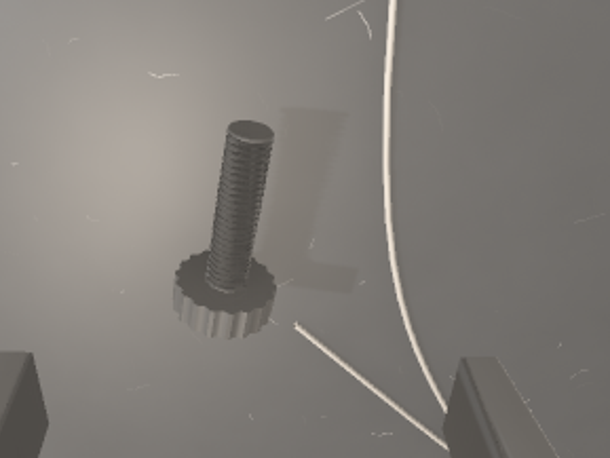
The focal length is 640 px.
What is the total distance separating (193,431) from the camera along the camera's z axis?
1.276 ft

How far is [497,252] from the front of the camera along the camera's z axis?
1.078ft

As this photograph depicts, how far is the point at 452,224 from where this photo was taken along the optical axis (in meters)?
0.317

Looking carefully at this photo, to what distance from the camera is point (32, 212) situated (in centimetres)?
29.6

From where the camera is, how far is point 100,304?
33.0 centimetres

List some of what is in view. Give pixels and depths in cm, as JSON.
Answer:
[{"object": "bolt", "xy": [224, 279], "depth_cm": 28.6}]

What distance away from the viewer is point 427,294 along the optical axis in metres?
0.341

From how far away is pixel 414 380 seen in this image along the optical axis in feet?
1.232

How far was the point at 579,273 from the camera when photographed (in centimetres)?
33.9
